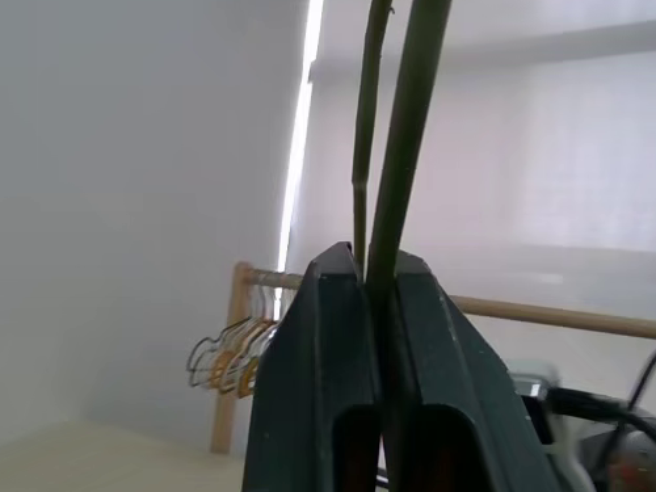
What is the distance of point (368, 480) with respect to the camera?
67mm

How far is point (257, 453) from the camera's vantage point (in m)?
0.06

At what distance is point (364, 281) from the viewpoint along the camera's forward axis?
7.8 cm

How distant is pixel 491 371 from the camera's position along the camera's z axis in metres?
0.07

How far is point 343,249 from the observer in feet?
0.27

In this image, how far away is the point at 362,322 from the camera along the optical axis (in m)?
0.07

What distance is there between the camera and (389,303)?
0.240 ft

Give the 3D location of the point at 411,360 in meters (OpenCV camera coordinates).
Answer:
(0.010, 0.014, 0.065)

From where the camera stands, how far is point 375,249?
0.07m

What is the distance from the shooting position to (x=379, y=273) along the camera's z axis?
7.4 cm
